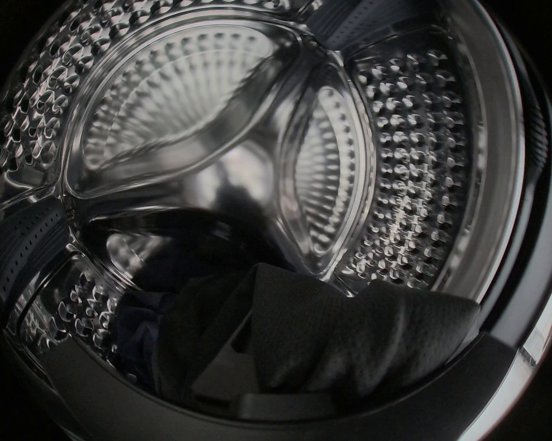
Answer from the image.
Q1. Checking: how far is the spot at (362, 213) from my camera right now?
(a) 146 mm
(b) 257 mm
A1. (b)

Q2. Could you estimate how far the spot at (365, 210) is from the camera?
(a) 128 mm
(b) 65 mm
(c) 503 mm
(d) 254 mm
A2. (d)

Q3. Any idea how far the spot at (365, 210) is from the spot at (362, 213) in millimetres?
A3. 7 mm

